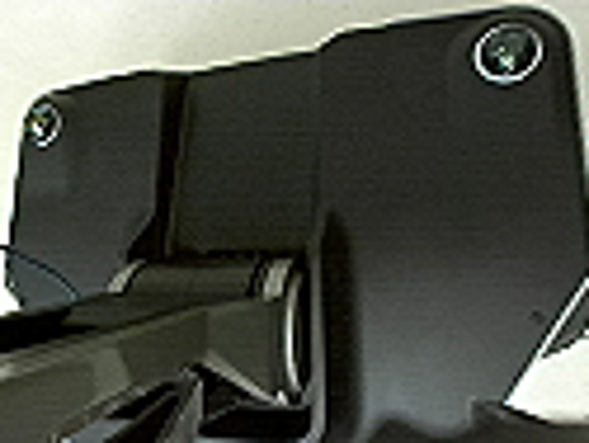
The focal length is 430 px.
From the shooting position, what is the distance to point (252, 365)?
305 millimetres

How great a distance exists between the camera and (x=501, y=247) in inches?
15.01

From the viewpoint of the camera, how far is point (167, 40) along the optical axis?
32.15 inches

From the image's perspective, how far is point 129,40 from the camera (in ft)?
2.744

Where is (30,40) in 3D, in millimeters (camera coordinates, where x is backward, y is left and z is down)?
(-897, 572, -395)

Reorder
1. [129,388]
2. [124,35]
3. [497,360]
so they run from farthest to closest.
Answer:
[124,35]
[497,360]
[129,388]

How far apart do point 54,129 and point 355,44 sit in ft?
1.265

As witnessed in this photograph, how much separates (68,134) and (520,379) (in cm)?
55.9

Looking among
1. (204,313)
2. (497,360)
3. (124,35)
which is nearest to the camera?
(204,313)

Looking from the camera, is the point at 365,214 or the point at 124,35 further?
the point at 124,35

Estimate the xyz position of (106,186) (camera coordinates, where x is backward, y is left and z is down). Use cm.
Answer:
(-50.5, 22.8, -4.3)

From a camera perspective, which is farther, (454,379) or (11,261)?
(11,261)

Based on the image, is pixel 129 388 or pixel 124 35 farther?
pixel 124 35

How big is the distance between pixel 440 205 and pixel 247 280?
0.189 meters

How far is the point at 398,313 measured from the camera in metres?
0.388

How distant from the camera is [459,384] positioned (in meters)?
0.372

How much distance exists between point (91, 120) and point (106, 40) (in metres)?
0.423

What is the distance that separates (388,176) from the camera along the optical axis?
0.407 meters

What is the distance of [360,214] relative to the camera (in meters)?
0.406

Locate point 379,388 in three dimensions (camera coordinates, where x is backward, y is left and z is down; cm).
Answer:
(-38.0, -7.4, 14.7)

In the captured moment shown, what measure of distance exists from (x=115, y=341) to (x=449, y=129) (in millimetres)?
337

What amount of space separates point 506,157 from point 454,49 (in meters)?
0.113

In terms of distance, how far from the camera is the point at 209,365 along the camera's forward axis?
27.4 cm
